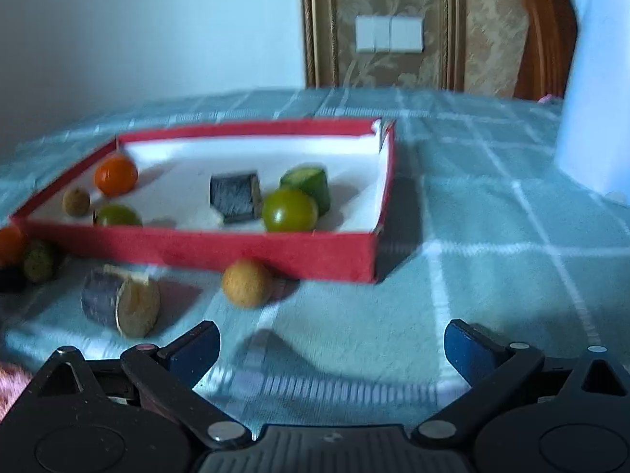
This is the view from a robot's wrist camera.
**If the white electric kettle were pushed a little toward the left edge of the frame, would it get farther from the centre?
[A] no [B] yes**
A

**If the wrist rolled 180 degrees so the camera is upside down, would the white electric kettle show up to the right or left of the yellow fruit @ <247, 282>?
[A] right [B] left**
B

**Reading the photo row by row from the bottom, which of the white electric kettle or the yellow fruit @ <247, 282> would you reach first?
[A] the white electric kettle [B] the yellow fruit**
B

